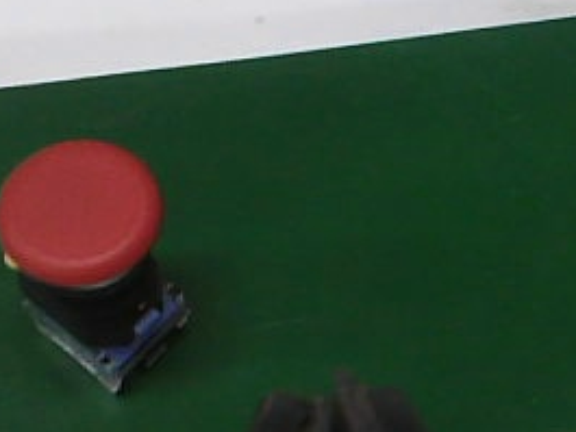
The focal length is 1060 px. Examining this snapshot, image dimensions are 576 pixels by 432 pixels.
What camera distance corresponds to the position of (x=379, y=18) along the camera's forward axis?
45.8 cm

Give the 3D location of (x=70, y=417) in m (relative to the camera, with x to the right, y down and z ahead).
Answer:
(-0.061, 0.057, 0.302)

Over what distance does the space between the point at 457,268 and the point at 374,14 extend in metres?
0.17

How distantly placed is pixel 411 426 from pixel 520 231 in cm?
23.6

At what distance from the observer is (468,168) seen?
34.4 cm

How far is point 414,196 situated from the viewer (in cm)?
33.9

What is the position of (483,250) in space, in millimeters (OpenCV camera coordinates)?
(61, 11, 331)

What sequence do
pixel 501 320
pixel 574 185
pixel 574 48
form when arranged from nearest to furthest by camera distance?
pixel 501 320, pixel 574 185, pixel 574 48

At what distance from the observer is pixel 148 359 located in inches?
12.07

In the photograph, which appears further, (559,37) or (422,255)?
(559,37)

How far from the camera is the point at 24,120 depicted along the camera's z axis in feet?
1.14

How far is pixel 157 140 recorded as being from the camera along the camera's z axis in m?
0.34

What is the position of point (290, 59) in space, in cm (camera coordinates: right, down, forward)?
(0.1, -5.3, 36.1)

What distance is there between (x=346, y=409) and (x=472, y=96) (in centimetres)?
25.8

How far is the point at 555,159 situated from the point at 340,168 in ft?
0.23

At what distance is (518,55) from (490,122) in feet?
0.10

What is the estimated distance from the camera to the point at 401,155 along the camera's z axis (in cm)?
34.6

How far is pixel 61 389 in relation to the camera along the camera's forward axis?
1.004 feet

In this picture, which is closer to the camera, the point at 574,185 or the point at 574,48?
the point at 574,185

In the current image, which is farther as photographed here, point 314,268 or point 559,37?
point 559,37

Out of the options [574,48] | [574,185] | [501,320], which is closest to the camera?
[501,320]

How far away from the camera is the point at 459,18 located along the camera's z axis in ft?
1.51
